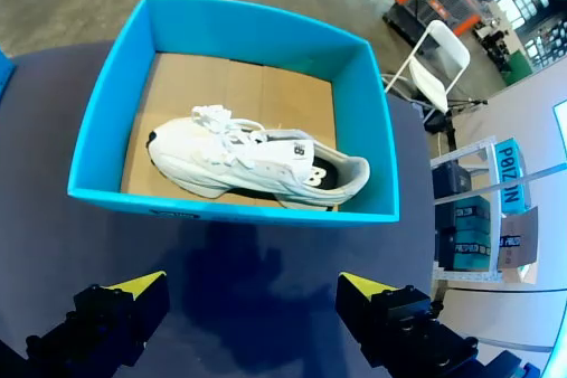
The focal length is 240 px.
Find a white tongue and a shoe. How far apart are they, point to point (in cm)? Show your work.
White tongue: at (296, 153), depth ≈ 25.8 cm
Shoe: at (211, 153), depth ≈ 27.1 cm
Offset across the image ≈ 9.7 cm
Depth offset = 27.1 - 25.8 = 1.3 cm
Distance = √(offset across the image² + depth offset²) = √(9.7² + 1.3²) = 9.8 cm
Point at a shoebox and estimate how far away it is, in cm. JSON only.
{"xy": [279, 67], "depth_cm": 40.8}
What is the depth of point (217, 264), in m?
0.331
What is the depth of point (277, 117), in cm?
39.1
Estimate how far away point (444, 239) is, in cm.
109.1
